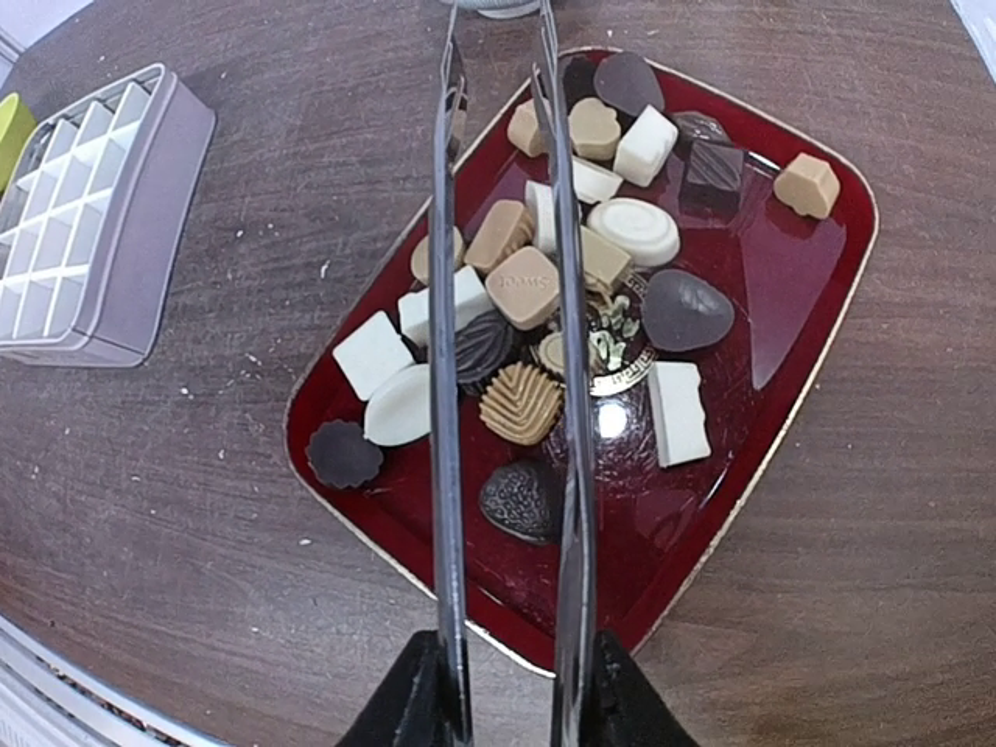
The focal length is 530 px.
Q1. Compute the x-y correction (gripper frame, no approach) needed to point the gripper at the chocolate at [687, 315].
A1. 6.3 centimetres to the right / 3.2 centimetres up

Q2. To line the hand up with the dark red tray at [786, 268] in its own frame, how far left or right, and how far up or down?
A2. 11.5 centimetres to the right / 4.6 centimetres up

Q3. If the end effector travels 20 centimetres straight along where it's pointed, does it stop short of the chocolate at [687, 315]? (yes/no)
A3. no

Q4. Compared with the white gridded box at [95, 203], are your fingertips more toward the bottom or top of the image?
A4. bottom

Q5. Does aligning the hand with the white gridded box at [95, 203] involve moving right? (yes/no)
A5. no

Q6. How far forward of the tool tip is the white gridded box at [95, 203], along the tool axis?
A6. about 18.8 centimetres

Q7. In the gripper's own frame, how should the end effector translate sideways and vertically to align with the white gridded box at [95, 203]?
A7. 24.0 centimetres to the left / 8.2 centimetres up

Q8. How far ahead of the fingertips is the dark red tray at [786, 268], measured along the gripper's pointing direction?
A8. about 13.5 centimetres

